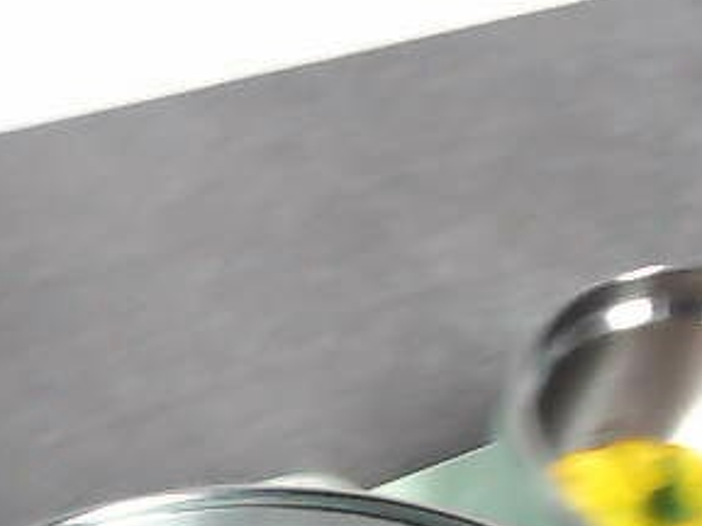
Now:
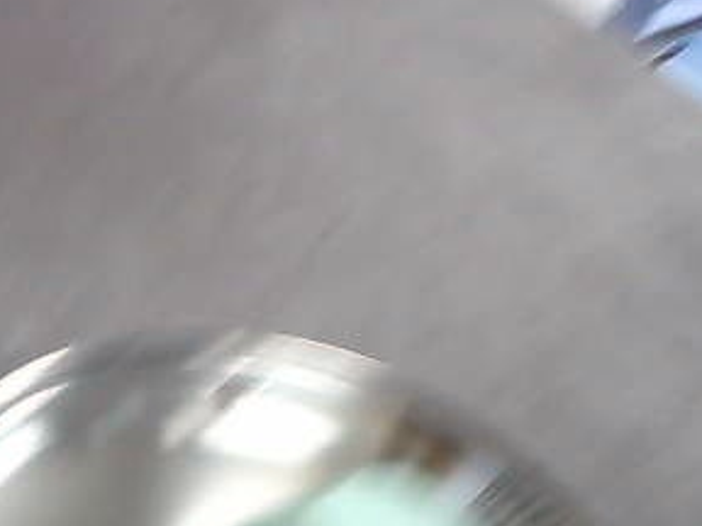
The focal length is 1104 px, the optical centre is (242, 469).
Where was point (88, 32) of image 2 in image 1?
[591, 108]
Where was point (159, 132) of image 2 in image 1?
[654, 176]
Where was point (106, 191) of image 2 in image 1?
[612, 220]
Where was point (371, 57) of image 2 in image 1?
out of view
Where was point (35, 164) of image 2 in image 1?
[556, 203]
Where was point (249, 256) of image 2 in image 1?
out of view
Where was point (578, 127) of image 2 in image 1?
out of view
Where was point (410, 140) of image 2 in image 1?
out of view
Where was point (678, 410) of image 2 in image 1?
out of view
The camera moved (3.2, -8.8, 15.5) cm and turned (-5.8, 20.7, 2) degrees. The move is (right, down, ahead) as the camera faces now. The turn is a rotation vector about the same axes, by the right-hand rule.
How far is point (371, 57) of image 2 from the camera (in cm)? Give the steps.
Match in image 1: out of view, so can't triangulate
Depth by eye ≈ 66.4 cm
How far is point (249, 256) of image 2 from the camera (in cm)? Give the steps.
Match in image 1: out of view, so can't triangulate
Depth by eye ≈ 50.9 cm
